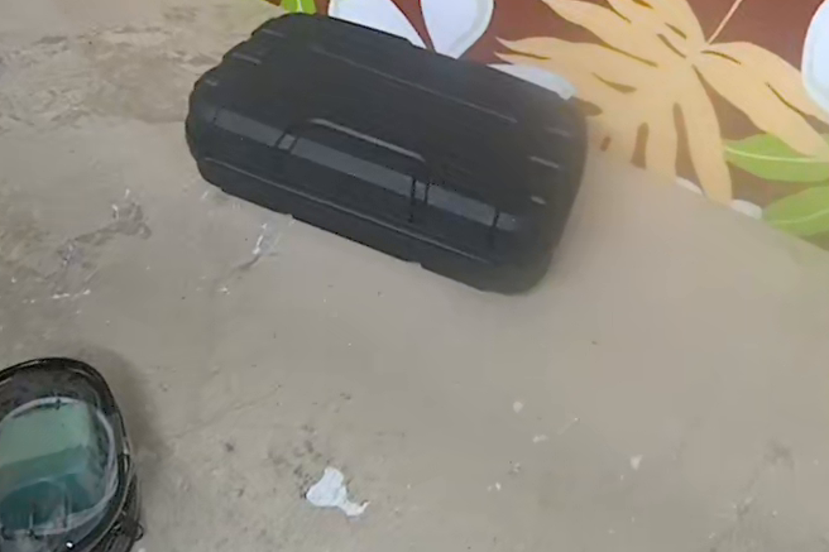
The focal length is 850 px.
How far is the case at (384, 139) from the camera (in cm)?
54.0
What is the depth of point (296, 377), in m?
0.478
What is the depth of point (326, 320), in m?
0.509
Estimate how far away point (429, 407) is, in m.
0.478
